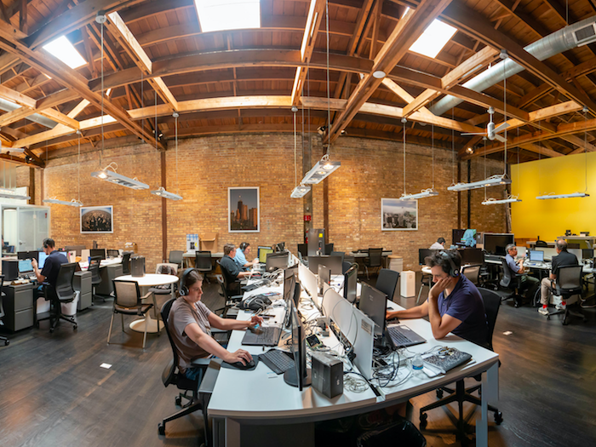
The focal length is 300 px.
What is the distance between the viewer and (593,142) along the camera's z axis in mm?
11715

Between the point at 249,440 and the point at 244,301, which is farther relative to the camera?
the point at 244,301

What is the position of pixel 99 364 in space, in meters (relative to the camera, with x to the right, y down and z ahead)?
(-2.49, 1.77, 3.75)

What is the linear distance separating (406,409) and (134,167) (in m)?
10.5

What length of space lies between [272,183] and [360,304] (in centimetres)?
741

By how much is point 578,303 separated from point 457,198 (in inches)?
255

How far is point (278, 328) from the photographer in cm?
280

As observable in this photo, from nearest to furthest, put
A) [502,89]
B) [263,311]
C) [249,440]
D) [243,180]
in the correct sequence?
[249,440]
[263,311]
[502,89]
[243,180]

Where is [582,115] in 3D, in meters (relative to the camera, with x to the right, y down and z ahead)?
(8.82, -3.34, 9.23)

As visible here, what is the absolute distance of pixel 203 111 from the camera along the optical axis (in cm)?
814

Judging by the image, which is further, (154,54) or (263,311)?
(154,54)

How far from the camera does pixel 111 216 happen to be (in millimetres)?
10419

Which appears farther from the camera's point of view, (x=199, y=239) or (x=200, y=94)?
(x=199, y=239)

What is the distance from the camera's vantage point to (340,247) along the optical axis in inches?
391

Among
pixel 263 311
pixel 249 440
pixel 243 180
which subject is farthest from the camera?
pixel 243 180

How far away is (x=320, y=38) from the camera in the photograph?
548cm

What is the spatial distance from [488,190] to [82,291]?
13920 millimetres

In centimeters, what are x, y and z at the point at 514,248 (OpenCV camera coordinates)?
(493, 57, 678)

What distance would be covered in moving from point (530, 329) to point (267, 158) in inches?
303

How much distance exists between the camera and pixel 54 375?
3.49 m

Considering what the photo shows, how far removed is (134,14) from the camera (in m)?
4.61

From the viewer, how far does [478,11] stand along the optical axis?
4864 mm

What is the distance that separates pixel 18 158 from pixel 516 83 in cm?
1640
